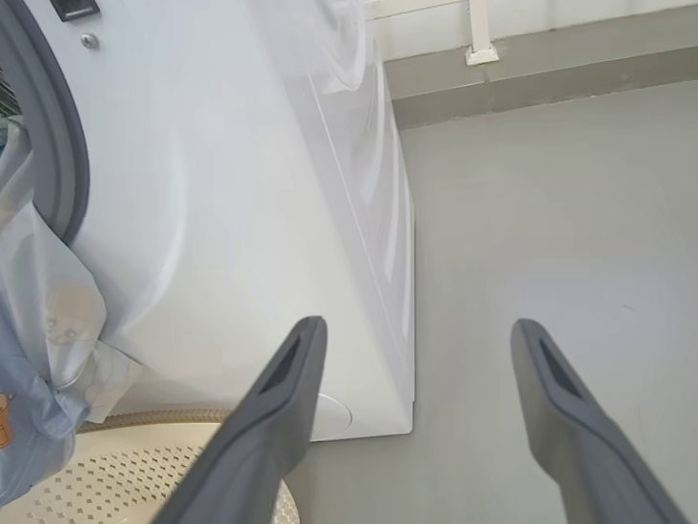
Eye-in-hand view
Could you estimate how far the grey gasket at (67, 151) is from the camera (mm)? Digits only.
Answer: 304
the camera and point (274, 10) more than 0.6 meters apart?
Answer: no
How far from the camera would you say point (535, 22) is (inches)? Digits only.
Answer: 36.1
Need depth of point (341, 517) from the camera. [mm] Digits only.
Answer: 461
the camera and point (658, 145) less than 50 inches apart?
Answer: yes
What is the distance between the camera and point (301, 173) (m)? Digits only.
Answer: 0.274
